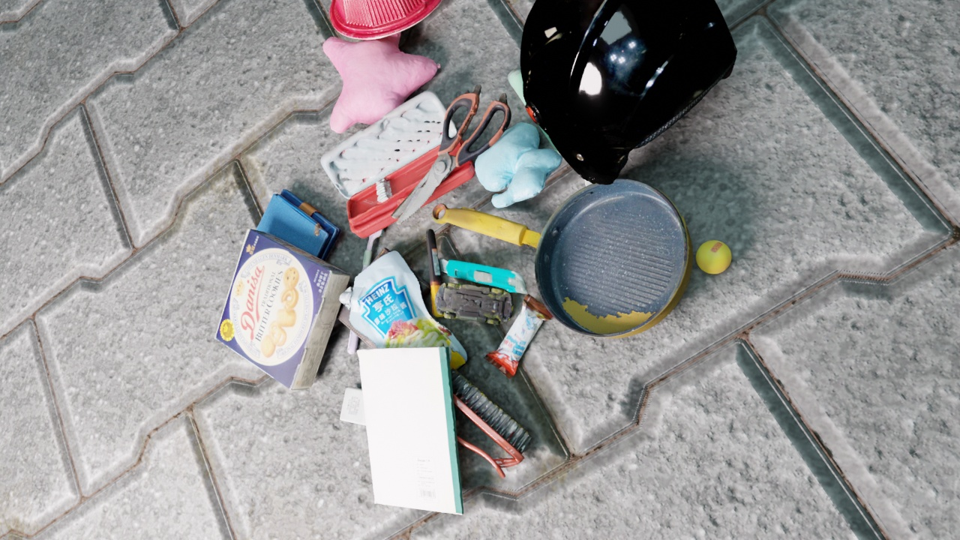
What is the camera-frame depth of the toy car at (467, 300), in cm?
91.8
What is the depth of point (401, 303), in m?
0.917
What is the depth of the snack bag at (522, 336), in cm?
89.5
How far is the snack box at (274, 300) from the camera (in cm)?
100.3
